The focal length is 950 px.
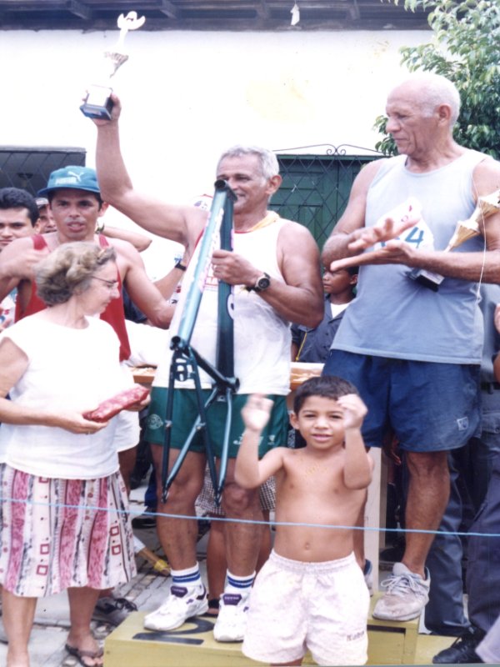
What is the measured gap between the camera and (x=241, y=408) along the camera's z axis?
334 centimetres

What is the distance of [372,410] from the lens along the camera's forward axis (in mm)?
3389

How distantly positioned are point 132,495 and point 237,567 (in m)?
2.65

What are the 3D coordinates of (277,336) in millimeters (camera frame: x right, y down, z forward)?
(100, 11, 3500)

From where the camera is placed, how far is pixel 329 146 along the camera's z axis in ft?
24.0

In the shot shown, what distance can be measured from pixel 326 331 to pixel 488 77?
6.26 feet

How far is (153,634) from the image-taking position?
3.27 metres

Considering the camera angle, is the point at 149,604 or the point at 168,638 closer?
the point at 168,638

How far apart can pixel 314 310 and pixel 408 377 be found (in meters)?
0.42

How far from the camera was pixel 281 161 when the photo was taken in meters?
7.39

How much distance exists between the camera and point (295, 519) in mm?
3070

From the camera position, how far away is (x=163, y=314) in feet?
12.8

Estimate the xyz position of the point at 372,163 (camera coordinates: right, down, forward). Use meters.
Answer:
(0.47, -0.65, 3.64)

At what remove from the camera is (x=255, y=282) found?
128 inches

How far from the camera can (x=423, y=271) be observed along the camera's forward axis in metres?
3.26

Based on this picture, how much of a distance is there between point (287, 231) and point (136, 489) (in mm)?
2981

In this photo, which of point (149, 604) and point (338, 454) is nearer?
point (338, 454)

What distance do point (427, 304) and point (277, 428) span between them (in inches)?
27.4

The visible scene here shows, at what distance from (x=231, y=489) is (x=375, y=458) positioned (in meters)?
0.77

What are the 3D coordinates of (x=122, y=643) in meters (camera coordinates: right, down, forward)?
(-0.43, 1.05, 3.21)

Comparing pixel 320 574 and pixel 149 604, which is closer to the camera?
pixel 320 574
